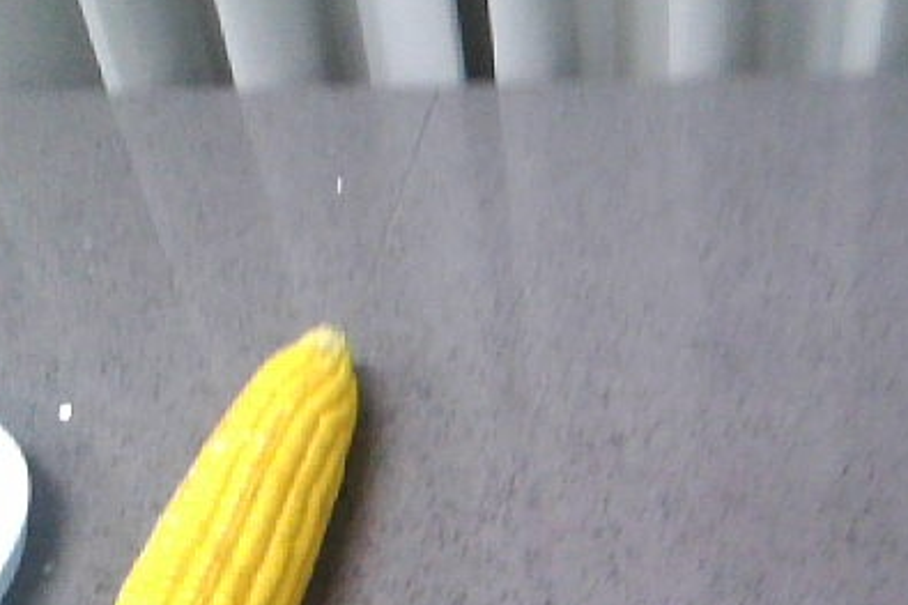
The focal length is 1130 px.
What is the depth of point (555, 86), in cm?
72.3
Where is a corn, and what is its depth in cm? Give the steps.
Position in the image: (228, 557)
Opposite edges: (179, 483), (323, 533)
Size in the image = √((323 - 179)² + (533 - 483)²) = 152 px
Physical size ≈ 4.9 cm
Distance from the camera = focal length × physical size / size in the image = 1130 × 4.9 / 152 = 36.4 cm
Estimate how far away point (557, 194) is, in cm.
60.7
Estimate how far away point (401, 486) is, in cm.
43.1
